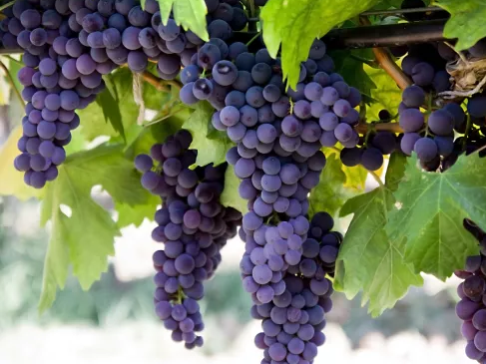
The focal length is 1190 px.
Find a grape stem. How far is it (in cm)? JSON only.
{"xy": [388, 63], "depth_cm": 91.3}
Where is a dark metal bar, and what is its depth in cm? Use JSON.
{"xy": [385, 35], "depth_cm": 86.8}
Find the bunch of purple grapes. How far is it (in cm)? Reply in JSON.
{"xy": [275, 170], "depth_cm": 86.9}
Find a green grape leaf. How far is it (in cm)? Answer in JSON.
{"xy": [85, 215], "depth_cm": 111.7}
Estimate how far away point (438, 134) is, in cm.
84.5
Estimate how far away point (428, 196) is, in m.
0.82
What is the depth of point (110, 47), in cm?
89.6
